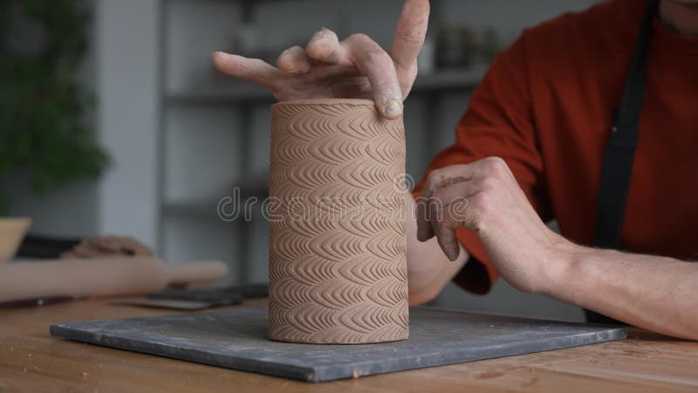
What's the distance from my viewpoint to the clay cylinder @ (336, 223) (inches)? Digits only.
41.1

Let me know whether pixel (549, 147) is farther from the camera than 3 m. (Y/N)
N

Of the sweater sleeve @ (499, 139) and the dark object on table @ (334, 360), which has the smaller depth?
dark object on table

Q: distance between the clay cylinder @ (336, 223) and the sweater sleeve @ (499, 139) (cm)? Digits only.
47.2

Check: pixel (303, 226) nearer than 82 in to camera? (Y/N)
Y

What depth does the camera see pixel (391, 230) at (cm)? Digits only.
106.3

